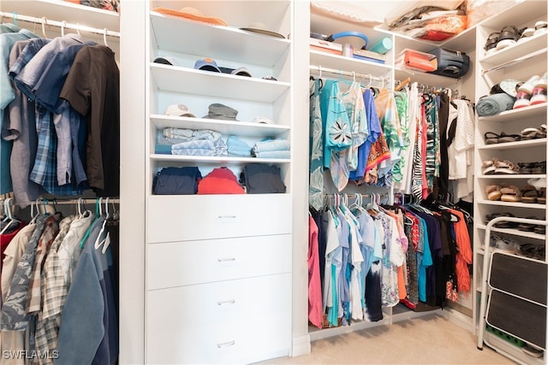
- distance camera the rolled towel @ (x=494, y=104)
[a] 147 cm
[b] 36 cm
[c] 73 cm
[d] 295 cm
- a
- Between the black case and the shoe on shelf @ (x=539, y=91), which is further from where the shot was taken?
[a] the shoe on shelf
[b] the black case
- b
